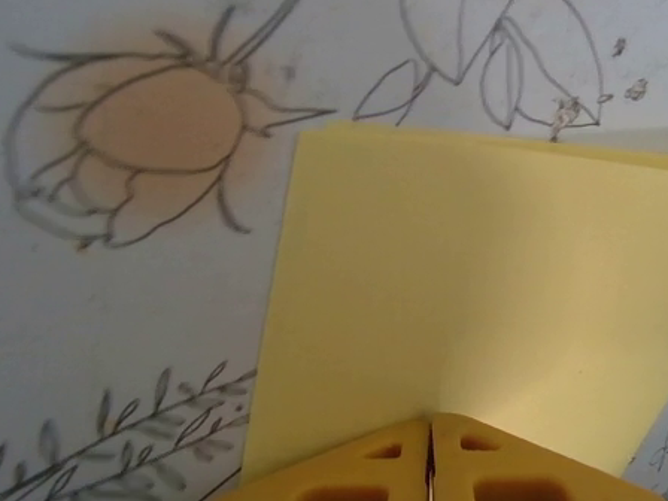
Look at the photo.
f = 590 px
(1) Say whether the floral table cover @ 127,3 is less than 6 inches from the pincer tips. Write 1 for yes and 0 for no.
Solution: 1
